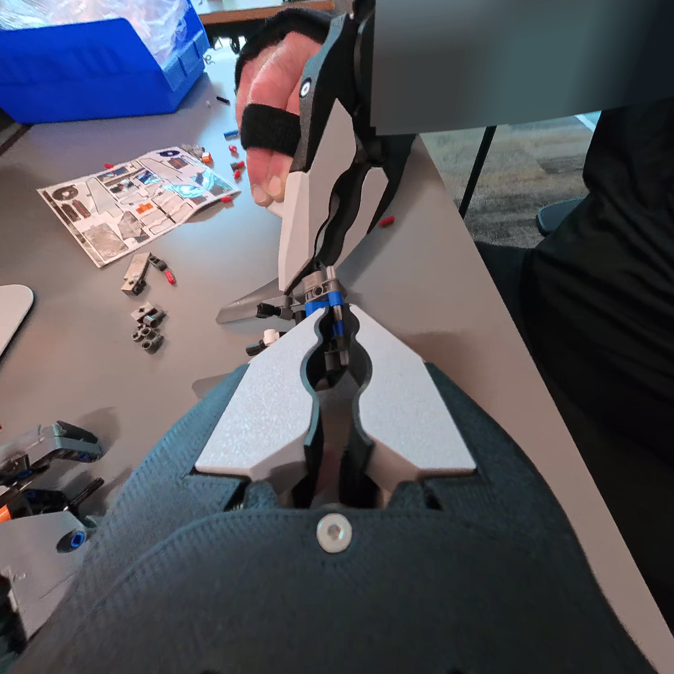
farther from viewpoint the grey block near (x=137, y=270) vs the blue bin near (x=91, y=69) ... blue bin
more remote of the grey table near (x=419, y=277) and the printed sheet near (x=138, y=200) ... printed sheet
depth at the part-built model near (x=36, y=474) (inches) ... 6
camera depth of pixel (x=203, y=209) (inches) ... 12
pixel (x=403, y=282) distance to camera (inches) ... 9
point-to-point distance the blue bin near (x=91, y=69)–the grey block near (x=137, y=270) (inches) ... 15
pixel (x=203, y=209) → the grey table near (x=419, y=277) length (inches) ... 9
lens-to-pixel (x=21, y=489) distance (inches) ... 6
